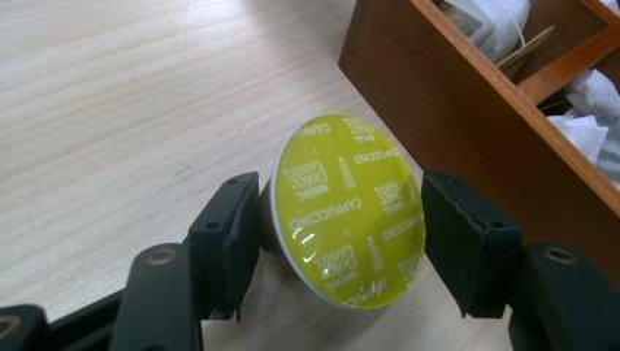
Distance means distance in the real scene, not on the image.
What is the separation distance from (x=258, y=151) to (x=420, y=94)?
0.215 ft

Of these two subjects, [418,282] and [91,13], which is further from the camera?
[91,13]

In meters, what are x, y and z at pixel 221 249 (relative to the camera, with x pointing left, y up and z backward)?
(0.018, -0.015, -0.066)

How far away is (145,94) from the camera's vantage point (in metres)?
0.131

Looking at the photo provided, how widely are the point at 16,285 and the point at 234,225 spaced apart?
0.268 ft

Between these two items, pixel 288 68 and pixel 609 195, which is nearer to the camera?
pixel 609 195

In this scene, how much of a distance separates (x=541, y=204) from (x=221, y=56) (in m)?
0.136

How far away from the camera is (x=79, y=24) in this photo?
0.455 ft

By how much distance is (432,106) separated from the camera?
0.373 ft

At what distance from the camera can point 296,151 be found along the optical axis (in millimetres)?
78

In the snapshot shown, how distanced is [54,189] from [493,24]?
0.531 ft

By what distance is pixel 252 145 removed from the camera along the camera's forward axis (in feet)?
0.423

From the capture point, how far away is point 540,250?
0.203 feet

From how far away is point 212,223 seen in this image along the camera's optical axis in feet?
0.226

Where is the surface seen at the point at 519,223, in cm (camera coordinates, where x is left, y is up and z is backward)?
(-7.0, -1.6, -10.6)

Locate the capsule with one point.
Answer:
(344, 212)

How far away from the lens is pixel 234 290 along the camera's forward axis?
72 mm
